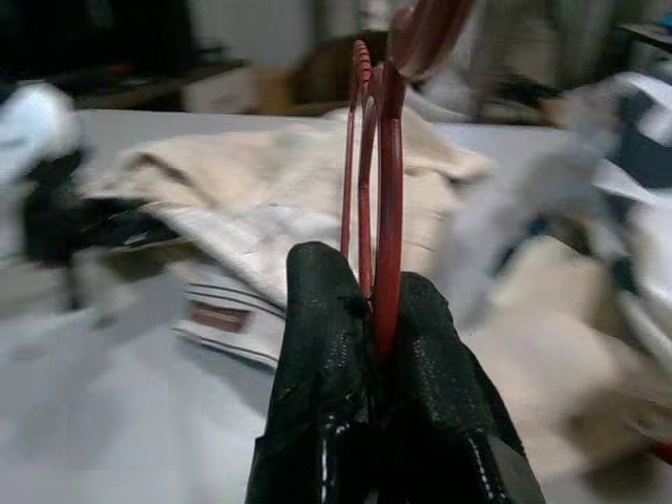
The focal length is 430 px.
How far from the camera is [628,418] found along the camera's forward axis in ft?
0.629

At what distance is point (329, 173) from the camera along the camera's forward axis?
36.5 centimetres

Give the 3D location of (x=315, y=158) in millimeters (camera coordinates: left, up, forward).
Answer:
(19, 79, 372)

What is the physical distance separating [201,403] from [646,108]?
291mm

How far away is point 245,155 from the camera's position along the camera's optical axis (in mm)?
467

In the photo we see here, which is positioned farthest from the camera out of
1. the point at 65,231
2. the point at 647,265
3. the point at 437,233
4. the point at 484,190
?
the point at 484,190

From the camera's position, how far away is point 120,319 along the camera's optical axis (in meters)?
0.296

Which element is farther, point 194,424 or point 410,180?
point 410,180

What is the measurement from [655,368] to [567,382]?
0.108 ft

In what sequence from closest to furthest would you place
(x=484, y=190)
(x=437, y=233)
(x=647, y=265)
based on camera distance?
(x=647, y=265) < (x=437, y=233) < (x=484, y=190)

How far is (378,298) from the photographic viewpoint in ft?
0.235

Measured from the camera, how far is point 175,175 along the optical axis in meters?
0.447

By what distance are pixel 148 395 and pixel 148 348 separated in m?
0.039

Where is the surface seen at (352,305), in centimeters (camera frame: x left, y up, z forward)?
(-0.2, -0.9, 7.0)

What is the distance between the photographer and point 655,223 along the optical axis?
0.184 meters

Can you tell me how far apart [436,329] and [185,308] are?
0.269 metres

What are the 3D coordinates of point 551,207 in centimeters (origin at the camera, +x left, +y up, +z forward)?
(-17.6, 3.4, 35.0)

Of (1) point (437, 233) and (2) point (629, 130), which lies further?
(1) point (437, 233)

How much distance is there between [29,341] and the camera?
28.0cm

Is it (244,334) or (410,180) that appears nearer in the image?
(244,334)

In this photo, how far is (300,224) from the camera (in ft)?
0.958

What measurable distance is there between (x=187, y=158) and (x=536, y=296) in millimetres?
383

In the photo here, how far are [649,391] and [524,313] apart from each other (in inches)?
2.27
